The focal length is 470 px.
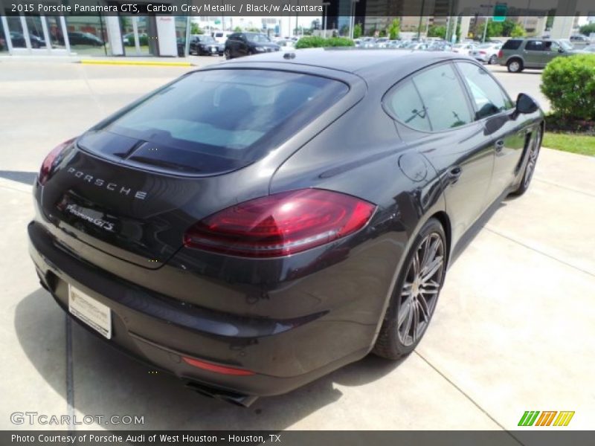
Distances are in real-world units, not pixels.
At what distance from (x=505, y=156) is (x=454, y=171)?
51.4 inches

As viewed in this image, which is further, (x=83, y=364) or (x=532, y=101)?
(x=532, y=101)

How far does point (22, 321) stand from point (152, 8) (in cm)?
2352

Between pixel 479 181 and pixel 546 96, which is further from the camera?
pixel 546 96

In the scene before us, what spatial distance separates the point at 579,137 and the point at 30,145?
898 centimetres

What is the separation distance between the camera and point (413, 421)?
7.06 feet

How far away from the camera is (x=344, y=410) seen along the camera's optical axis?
86.1 inches

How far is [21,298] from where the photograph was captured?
2938mm

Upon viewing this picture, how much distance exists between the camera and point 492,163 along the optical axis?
3348mm

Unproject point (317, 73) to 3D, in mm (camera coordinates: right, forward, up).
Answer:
(103, 2428, 782)

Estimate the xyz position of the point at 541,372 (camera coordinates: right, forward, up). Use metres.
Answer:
(1.30, 2.49, -0.80)

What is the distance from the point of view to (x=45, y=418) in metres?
2.07

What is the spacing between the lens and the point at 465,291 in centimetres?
322

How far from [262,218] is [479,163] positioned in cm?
193

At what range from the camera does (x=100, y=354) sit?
246 centimetres

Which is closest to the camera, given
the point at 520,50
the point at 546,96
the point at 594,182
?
the point at 594,182

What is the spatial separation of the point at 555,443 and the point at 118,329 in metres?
1.99

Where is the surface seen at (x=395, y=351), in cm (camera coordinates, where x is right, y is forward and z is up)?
(50, 238, -66)

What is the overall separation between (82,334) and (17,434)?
662mm

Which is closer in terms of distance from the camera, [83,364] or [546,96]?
[83,364]

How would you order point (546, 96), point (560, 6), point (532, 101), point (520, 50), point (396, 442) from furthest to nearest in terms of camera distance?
1. point (560, 6)
2. point (520, 50)
3. point (546, 96)
4. point (532, 101)
5. point (396, 442)

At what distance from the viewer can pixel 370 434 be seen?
6.79ft

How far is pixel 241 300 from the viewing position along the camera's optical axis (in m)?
1.67
